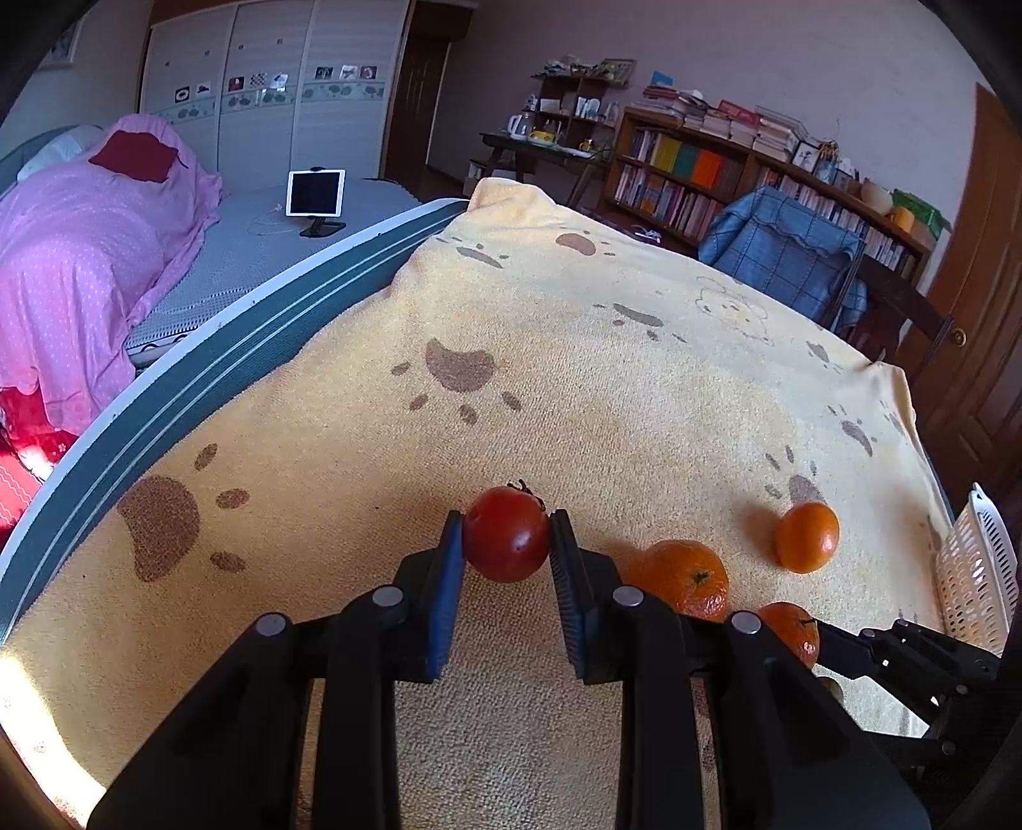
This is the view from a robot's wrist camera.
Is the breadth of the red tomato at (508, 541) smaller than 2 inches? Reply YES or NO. YES
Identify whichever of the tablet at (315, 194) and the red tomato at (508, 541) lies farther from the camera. The tablet
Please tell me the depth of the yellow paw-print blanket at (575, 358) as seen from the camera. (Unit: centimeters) 23.3 centimeters
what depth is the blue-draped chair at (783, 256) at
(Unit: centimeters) 101.6 centimeters
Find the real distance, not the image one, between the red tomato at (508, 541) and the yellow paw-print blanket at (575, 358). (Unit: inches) 5.9 inches
